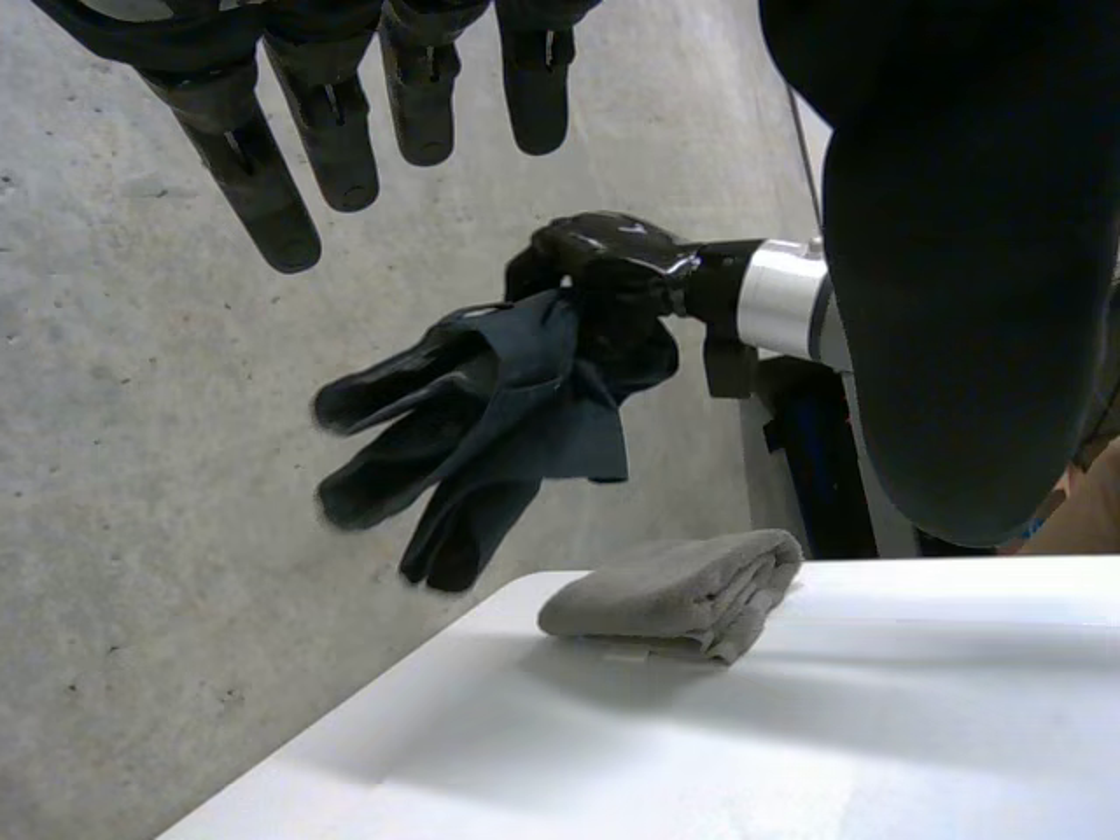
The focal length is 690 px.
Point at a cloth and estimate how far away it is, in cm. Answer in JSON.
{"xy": [702, 595], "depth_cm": 60.4}
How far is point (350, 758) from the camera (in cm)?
62.9
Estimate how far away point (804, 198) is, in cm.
243.8
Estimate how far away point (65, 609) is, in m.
0.568
